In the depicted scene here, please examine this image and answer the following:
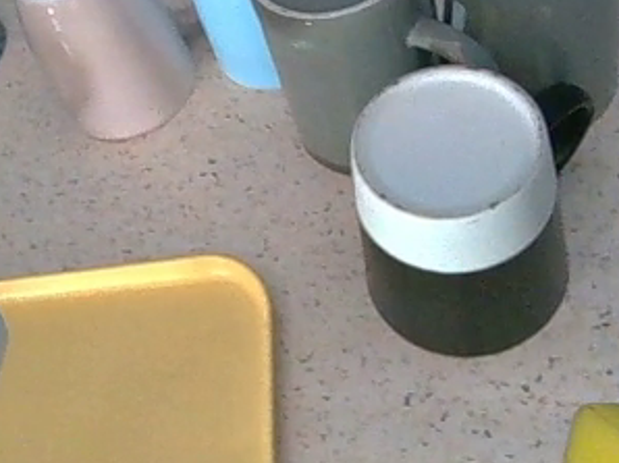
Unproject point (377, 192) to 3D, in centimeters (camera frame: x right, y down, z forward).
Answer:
(2.3, -1.4, 29.1)

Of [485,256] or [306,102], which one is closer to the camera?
[485,256]

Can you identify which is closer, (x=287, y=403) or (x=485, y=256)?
(x=485, y=256)

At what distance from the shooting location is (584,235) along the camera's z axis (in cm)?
37.7

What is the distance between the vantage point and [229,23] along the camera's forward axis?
0.417m

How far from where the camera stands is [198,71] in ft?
1.561

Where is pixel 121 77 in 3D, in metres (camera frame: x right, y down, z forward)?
(-0.101, -0.082, 0.424)

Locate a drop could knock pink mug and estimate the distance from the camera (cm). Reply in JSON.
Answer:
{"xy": [106, 38], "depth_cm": 40.3}

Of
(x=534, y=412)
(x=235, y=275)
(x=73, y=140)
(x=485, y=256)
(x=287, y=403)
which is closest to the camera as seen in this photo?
(x=485, y=256)

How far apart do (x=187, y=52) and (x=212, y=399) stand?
201 millimetres

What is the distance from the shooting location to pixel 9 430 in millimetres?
386

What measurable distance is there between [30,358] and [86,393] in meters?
0.039

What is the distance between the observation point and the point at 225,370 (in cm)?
37.9

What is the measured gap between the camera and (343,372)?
370 mm

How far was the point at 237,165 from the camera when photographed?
1.431 ft

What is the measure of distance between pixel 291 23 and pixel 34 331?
0.208 m

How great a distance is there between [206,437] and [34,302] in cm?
12.3

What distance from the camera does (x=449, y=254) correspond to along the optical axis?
0.970 ft
